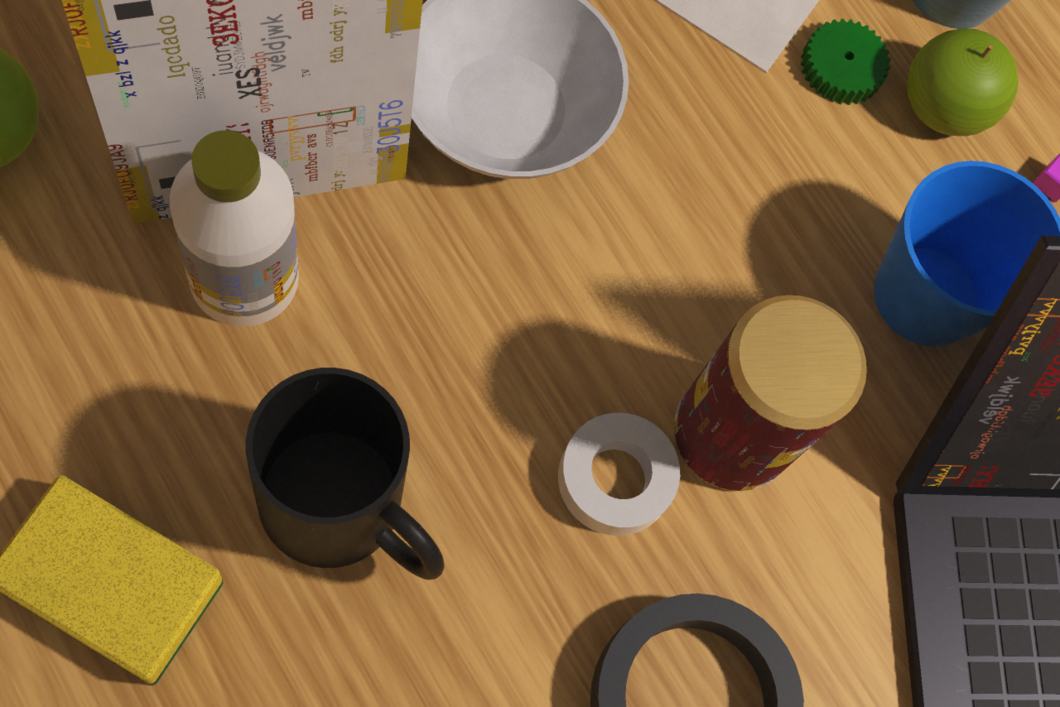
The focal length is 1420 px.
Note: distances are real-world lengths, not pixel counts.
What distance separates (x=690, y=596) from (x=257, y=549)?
8.60 inches

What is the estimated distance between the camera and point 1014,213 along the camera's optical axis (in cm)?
76.7

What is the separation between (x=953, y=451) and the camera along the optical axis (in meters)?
0.72

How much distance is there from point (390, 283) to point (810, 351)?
239 millimetres

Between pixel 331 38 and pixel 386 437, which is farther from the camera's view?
pixel 386 437

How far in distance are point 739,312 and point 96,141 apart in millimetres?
367

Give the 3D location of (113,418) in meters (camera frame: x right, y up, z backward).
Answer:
(-0.214, -0.033, -0.728)

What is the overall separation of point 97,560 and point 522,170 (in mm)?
305

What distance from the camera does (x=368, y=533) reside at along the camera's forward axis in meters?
0.67

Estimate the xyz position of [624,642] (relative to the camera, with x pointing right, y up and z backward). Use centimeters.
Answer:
(4.7, -14.2, -69.8)

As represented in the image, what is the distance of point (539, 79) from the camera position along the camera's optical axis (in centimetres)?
82.3

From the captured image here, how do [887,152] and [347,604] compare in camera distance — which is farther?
[887,152]

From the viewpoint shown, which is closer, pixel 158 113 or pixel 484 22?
pixel 158 113

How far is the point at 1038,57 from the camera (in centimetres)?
87.8

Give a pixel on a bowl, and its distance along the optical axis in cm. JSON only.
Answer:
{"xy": [517, 84], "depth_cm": 82.0}

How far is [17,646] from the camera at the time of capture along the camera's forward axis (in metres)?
0.68

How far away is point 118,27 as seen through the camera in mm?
594

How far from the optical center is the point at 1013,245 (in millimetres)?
777
